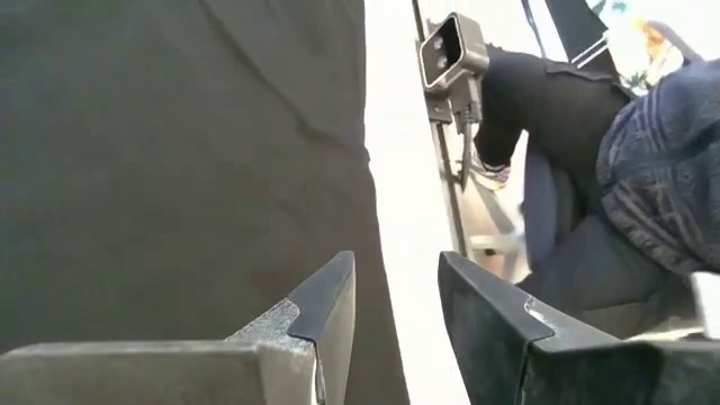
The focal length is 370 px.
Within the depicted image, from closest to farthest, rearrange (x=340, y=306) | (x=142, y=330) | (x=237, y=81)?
(x=340, y=306) < (x=142, y=330) < (x=237, y=81)

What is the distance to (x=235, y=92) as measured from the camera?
23.3 centimetres

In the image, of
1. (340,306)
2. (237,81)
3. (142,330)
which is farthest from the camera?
(237,81)

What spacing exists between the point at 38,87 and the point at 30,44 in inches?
1.04

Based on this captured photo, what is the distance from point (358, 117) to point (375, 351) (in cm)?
16.0

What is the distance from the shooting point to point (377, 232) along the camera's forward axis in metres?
0.239

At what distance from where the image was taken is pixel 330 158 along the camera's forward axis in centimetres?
24.5

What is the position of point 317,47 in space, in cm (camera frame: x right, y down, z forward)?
(-3.4, -12.0, 27.6)

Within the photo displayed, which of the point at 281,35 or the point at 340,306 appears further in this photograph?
the point at 281,35

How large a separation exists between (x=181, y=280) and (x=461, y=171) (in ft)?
0.692

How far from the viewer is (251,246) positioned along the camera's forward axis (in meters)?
0.202

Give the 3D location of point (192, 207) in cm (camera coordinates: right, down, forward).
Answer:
(-9.2, 0.1, 19.6)

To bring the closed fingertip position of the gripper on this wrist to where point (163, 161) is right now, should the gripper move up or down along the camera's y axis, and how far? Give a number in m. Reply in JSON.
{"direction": "up", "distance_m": 0.044}

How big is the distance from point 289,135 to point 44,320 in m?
0.154

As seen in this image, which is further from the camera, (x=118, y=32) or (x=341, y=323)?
(x=118, y=32)

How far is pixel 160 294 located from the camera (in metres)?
0.176

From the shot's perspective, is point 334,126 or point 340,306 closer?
point 340,306

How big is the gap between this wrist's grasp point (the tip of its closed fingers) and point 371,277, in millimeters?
118

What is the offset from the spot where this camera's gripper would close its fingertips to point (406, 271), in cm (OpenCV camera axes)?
(1.8, 2.4, 12.7)

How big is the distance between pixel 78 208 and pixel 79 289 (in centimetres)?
3.9

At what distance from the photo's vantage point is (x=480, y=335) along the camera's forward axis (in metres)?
0.076

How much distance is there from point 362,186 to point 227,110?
98 mm

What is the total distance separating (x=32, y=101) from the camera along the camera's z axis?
181 mm

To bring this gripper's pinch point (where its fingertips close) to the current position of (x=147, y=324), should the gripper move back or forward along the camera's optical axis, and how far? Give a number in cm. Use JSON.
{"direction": "forward", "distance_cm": 5.9}

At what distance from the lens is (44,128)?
0.588 feet

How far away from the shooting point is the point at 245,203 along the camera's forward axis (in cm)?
20.9

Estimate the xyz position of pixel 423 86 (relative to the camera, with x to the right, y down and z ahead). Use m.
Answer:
(0.051, -0.102, 0.309)
